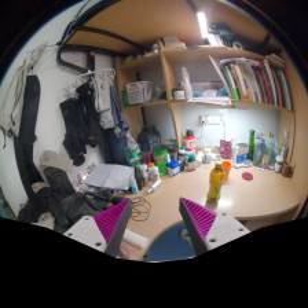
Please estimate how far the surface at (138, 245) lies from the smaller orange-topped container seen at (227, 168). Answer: 0.600 metres.
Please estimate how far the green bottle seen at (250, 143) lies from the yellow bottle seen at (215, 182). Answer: 0.575 metres.
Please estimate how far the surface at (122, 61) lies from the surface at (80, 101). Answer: 0.509 metres.
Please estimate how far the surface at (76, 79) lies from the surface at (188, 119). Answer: 0.983 metres.
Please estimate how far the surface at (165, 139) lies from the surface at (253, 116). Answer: 0.939 metres.
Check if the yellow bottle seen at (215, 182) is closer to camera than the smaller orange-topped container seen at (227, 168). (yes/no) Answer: Yes.
